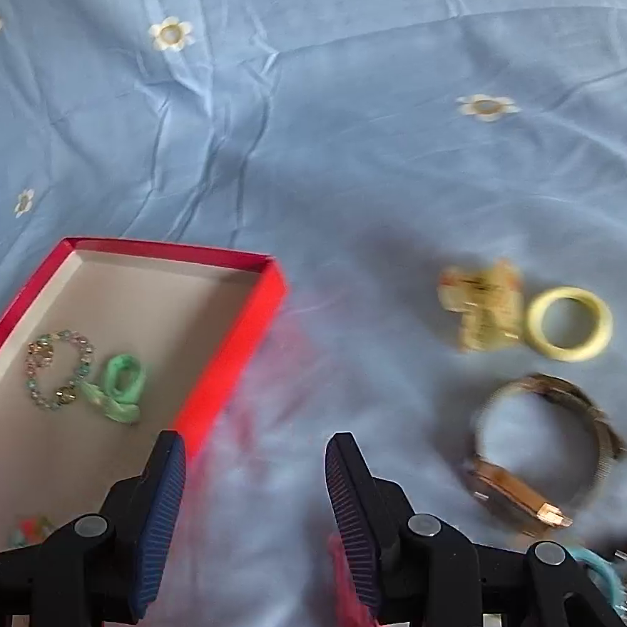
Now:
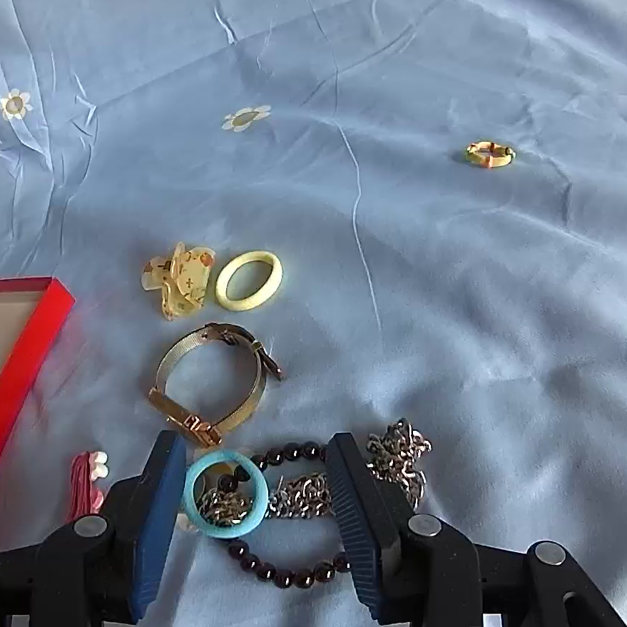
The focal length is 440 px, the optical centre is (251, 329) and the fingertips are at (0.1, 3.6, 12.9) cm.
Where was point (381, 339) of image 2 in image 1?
out of view
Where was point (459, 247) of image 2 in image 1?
out of view
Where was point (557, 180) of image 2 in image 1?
out of view
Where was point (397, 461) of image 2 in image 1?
out of view
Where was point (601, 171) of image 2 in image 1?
out of view
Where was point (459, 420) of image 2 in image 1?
out of view
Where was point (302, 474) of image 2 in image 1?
out of view
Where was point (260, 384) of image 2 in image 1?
[605, 463]
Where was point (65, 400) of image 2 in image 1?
[295, 437]
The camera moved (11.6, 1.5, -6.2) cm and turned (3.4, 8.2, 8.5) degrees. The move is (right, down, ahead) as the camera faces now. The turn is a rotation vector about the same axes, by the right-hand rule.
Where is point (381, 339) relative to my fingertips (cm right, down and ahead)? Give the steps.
Match in image 1: out of view, so can't triangulate
Depth ≈ 18.4 cm
Right of the camera ≈ 5.6 cm
Down from the camera ≈ 0.4 cm
From the fingertips = (right, down, depth) − fingertips = (5.6, 0.4, 18.4) − (0.1, 3.6, 12.9) = (5.5, -3.2, 5.5) cm
Between the fingers? no
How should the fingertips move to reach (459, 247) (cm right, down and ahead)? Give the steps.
Match in image 1: out of view, so can't triangulate
Depth ≈ 17.8 cm
Right of the camera ≈ 9.3 cm
Down from the camera ≈ -3.7 cm
From the fingertips = (right, down, depth) − fingertips = (9.3, -3.7, 17.8) − (0.1, 3.6, 12.9) = (9.2, -7.3, 4.9) cm
Between the fingers? no
